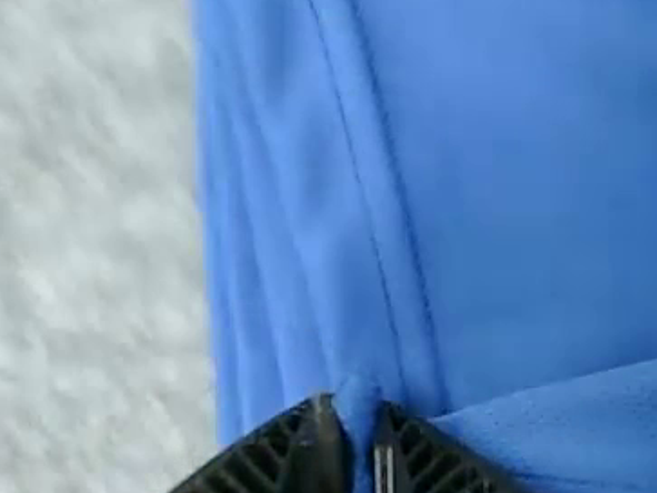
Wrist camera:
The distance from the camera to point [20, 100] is 14.2 centimetres.
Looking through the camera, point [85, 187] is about 14.3 centimetres away.
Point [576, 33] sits 12.4 centimetres from the camera.
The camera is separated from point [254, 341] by 13.4 centimetres.
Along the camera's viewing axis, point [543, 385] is 13.2 centimetres out.
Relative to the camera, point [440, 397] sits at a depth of 13.3 centimetres.
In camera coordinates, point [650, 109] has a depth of 12.4 centimetres.
